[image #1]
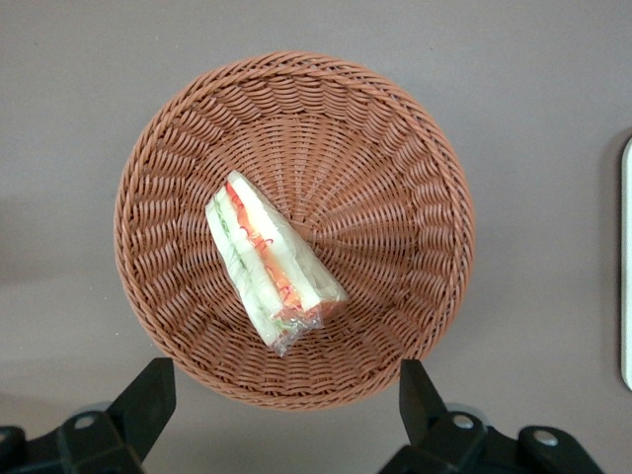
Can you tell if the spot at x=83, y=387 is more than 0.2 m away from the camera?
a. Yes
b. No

a. Yes

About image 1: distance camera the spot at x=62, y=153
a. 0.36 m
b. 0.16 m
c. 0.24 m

a. 0.36 m

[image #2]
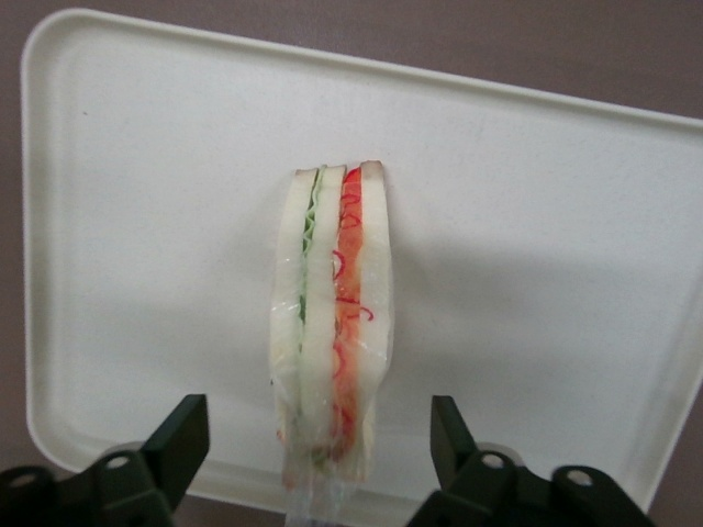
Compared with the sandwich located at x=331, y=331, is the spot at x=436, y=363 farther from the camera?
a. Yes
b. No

a. Yes

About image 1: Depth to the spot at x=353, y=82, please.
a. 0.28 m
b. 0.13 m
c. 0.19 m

a. 0.28 m

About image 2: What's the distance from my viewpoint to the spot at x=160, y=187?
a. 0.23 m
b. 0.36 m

a. 0.23 m

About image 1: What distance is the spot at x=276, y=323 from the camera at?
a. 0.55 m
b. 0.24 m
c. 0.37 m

b. 0.24 m

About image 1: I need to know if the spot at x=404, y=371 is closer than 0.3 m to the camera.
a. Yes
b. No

a. Yes

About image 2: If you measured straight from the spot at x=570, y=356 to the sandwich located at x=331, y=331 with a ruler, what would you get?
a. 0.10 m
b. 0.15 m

b. 0.15 m

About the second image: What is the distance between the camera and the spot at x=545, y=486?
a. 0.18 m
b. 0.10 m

b. 0.10 m

